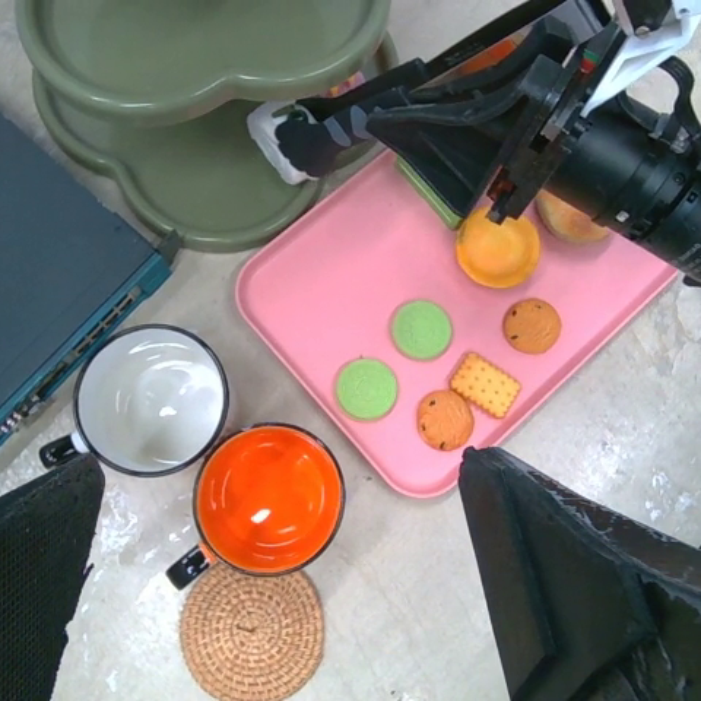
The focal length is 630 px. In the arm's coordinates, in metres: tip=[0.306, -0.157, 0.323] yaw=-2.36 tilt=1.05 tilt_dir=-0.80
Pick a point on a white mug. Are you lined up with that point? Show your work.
White mug: pixel (149, 386)
Spot straight below the gripper: (298, 485)
Error right in the image: about -0.089 m
Error up in the image: about 0.057 m
Image right, in the arm's axes = (cos(yaw), sin(yaw)) = (cos(-2.36), sin(-2.36)) = (-0.710, -0.704)
Image up, in the arm's axes = (-sin(yaw), cos(yaw)) = (0.704, -0.710)
Move = error right * image right + error up * image up = -0.089 * (-0.710, -0.704) + 0.057 * (0.704, -0.710) = (0.103, 0.022) m
Goal = tip + move = (0.306, -0.157) + (0.103, 0.022) = (0.409, -0.135) m
Length of the move = sqrt(0.103^2 + 0.022^2) = 0.105 m
Lined up (within 0.02 m)? 0.105 >= 0.02, so no
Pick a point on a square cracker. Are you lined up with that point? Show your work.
Square cracker: pixel (485, 386)
Spot straight below the gripper: (298, 485)
Error right in the image: about 0.135 m
Error up in the image: about 0.073 m
Image right, in the arm's axes = (cos(yaw), sin(yaw)) = (cos(-2.36), sin(-2.36)) = (-0.710, -0.704)
Image up, in the arm's axes = (-sin(yaw), cos(yaw)) = (0.704, -0.710)
Move = error right * image right + error up * image up = 0.135 * (-0.710, -0.704) + 0.073 * (0.704, -0.710) = (-0.044, -0.147) m
Goal = tip + move = (0.306, -0.157) + (-0.044, -0.147) = (0.262, -0.304) m
Length of the move = sqrt((-0.044)^2 + (-0.147)^2) = 0.153 m
Lined up (within 0.02 m)? 0.153 >= 0.02, so no
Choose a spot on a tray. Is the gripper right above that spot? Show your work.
Tray: pixel (359, 259)
Spot straight below the gripper: (298, 485)
Error right in the image: about 0.045 m
Error up in the image: about 0.170 m
Image right, in the arm's axes = (cos(yaw), sin(yaw)) = (cos(-2.36), sin(-2.36)) = (-0.710, -0.704)
Image up, in the arm's axes = (-sin(yaw), cos(yaw)) = (0.704, -0.710)
Move = error right * image right + error up * image up = 0.045 * (-0.710, -0.704) + 0.170 * (0.704, -0.710) = (0.088, -0.152) m
Goal = tip + move = (0.306, -0.157) + (0.088, -0.152) = (0.394, -0.309) m
Length of the move = sqrt(0.088^2 + (-0.152)^2) = 0.176 m
Lined up (within 0.02 m)? 0.176 >= 0.02, so no
